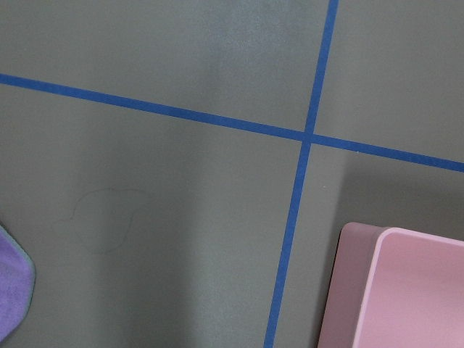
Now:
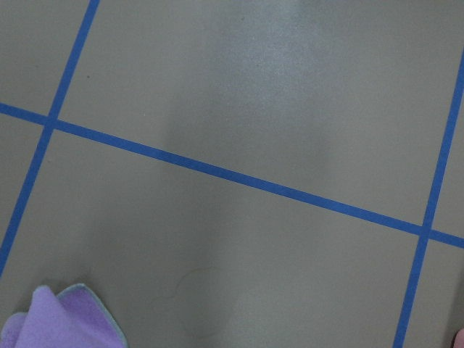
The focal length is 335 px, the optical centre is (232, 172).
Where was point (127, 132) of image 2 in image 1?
[11, 67]
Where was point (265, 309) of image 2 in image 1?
[160, 222]
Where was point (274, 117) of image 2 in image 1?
[153, 39]
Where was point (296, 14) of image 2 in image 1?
out of view
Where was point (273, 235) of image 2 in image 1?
[162, 153]
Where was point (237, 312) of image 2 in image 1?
[134, 227]
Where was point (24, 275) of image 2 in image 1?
out of view
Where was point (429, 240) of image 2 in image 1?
[312, 144]
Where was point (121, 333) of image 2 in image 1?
[27, 255]
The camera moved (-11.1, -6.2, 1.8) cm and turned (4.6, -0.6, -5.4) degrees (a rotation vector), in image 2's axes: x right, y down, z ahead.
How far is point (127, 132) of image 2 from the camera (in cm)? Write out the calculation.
Same point in image 1: (11, 67)
Lens distortion: small
Without the rotation = (11, 67) rotated by (-4.6, 0.6, 5.4) degrees = (30, 77)
Shift in x = 30 − 127 = -97 px
Pixels from centre = 30 − 232 = -202 px
Depth = (focal length × move right − pixels from centre × move ahead) ÷ shift = (335 × (-11.1) − (-202) × 1.8) ÷ (-97) = (-3718.5 − (-363.6)) ÷ (-97) = -3354.9 ÷ (-97) = 34.6 cm
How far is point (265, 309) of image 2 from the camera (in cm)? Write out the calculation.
Same point in image 1: (160, 222)
Lens distortion: small
Without the rotation = (160, 222) rotated by (-4.6, 0.6, 5.4) degrees = (157, 243)
Shift in x = 157 − 265 = -108 px
Pixels from centre = 157 − 232 = -75 px
Depth = (focal length × move right − pixels from centre × move ahead) ÷ shift = (335 × (-11.1) − (-75) × 1.8) ÷ (-108) = (-3718.5 − (-135)) ÷ (-108) = -3583.5 ÷ (-108) = 33.2 cm
